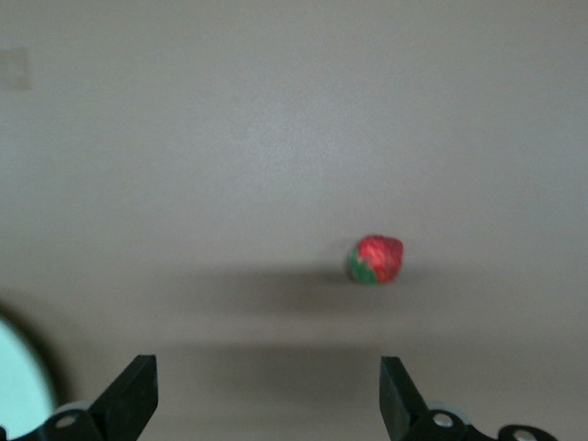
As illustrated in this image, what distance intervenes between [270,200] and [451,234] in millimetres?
124

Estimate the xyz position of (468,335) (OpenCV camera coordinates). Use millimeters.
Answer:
(118, 78, 254)

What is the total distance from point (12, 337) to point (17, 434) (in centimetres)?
7.1

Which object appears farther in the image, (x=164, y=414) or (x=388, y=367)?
(x=164, y=414)

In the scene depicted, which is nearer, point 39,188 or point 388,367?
point 388,367

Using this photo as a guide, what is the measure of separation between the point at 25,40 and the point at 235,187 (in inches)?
6.93

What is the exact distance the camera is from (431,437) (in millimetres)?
97

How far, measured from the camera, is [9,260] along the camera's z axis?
0.855ft

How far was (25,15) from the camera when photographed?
0.841 feet

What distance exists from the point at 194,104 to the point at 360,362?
209mm

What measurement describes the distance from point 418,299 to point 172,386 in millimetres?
179

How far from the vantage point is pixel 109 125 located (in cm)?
25.7

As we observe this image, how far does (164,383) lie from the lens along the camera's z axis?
260 millimetres

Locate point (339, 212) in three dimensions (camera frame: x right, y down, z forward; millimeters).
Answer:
(30, -5, 254)

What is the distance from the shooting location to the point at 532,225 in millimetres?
251

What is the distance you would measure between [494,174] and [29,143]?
31.7cm

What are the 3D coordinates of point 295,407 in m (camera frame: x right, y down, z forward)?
(0.001, 0.129, 0.258)

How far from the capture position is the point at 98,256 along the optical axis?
259 millimetres

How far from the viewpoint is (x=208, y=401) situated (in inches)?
10.23

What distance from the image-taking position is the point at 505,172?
25.0 cm

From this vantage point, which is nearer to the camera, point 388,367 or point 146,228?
point 388,367
